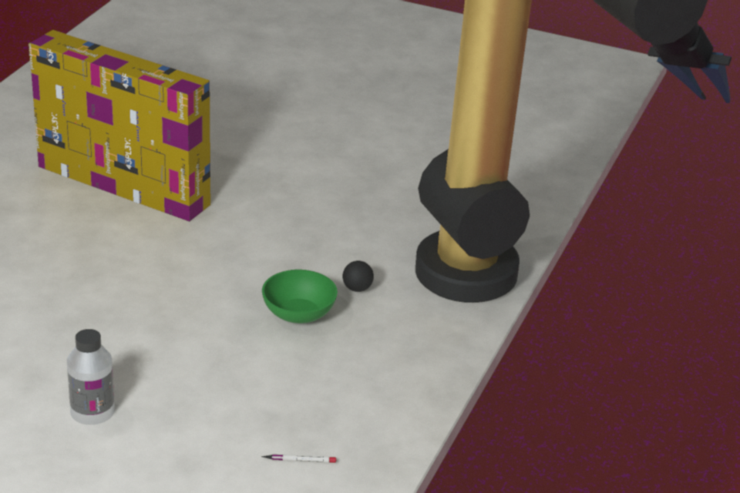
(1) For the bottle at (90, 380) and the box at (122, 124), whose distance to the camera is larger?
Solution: box
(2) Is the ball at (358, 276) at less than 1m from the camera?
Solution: no
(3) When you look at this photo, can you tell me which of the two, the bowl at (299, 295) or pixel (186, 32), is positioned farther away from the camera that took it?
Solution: pixel (186, 32)
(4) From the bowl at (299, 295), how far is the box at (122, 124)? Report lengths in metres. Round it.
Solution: 0.4
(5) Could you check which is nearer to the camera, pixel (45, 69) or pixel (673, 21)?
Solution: pixel (673, 21)
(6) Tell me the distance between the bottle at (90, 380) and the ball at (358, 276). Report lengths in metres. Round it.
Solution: 0.4
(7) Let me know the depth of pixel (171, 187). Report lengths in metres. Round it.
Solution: 2.3
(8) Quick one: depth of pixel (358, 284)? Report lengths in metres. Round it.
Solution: 2.1
